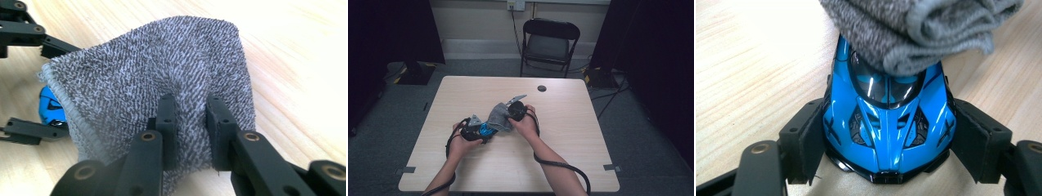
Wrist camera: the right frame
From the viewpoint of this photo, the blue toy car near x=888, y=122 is 7.7 cm away.
